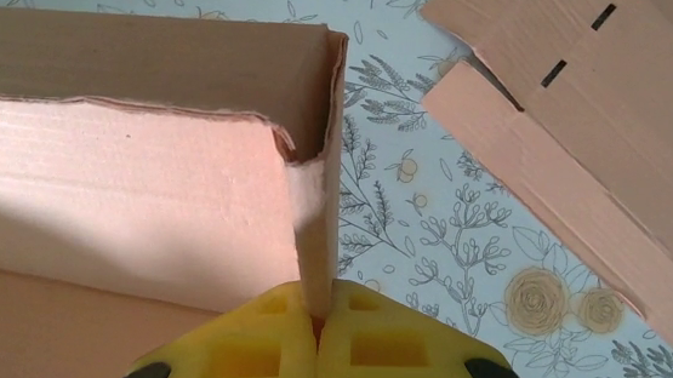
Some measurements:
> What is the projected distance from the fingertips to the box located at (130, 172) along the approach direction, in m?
0.039 meters
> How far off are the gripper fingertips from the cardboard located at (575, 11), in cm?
24.7 centimeters
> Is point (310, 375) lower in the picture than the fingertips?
yes
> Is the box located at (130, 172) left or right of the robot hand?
left
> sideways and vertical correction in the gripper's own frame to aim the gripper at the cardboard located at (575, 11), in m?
0.149 meters right, 0.020 meters up
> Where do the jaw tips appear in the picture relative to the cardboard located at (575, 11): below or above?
below
